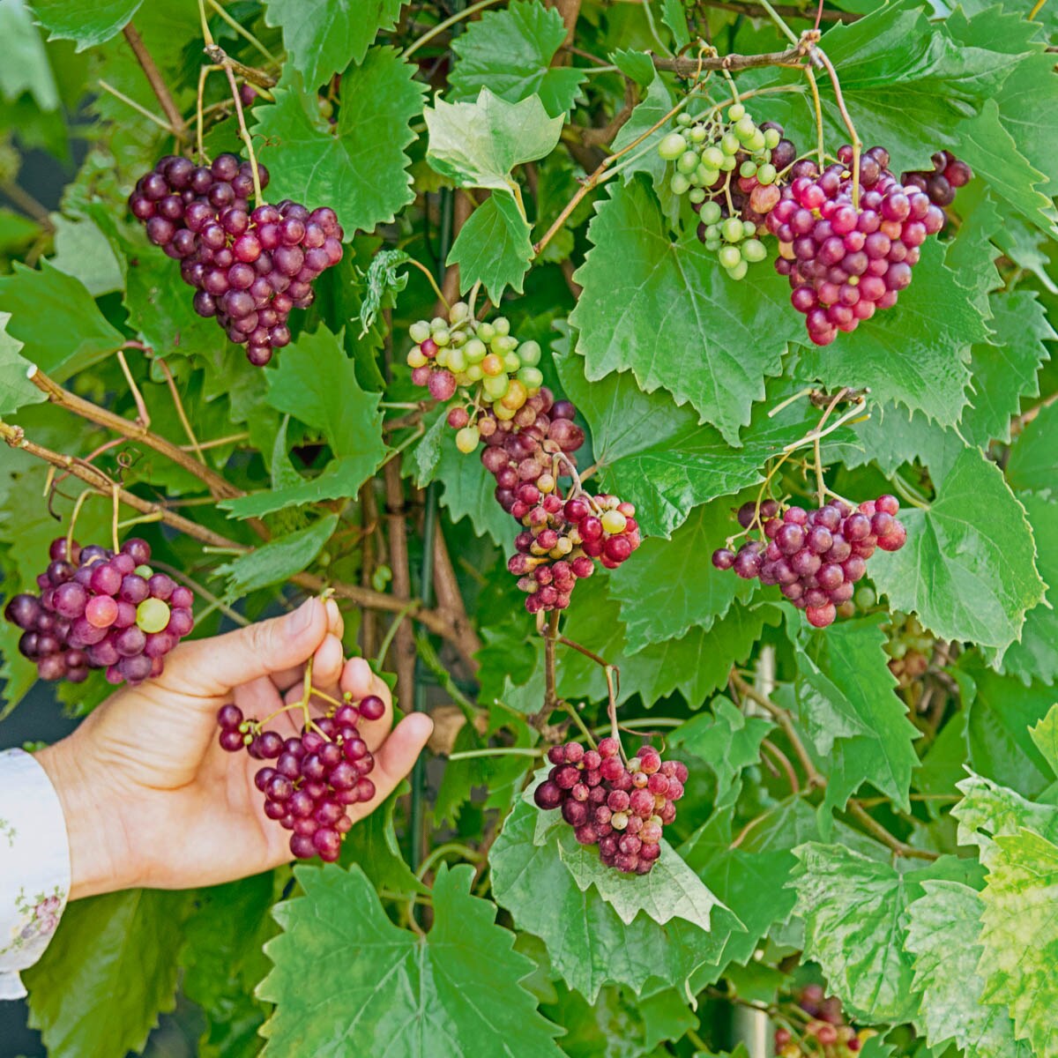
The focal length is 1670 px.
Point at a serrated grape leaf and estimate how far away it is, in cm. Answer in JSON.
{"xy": [675, 443], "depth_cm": 70.9}
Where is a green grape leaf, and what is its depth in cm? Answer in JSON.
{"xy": [677, 313], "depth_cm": 70.1}
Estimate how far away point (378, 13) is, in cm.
68.7
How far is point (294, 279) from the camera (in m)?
0.69
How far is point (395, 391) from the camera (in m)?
0.79
